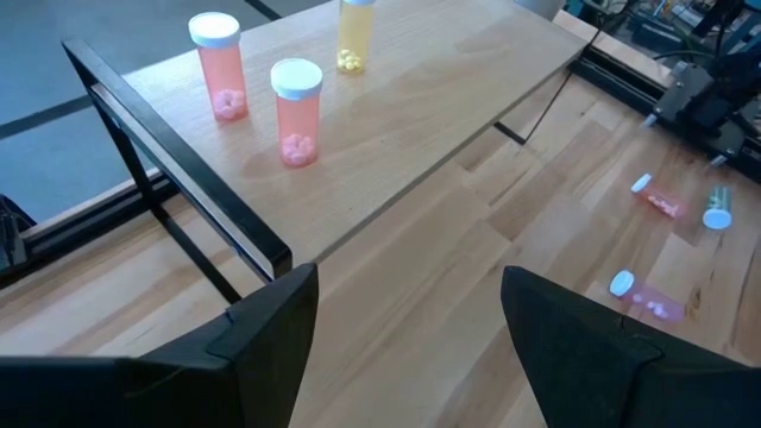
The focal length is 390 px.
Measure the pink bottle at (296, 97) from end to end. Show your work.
Real span ≈ 6.4 cm
Edge pixels: (296, 58), (296, 167)
Span in the image = 167 − 58 = 109 px
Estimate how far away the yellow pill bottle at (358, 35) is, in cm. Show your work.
Real span ≈ 2.2 cm
Edge pixels: (339, 34), (369, 37)
Span in the image = √((369 − 339)² + (37 − 34)²) = 30 px
Distance from the camera = focal length × real span / span in the image = 390 × 2.2 / 30 = 28.6 cm
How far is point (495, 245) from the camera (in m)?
0.416
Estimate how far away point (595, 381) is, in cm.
7.0
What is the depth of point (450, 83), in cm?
31.8
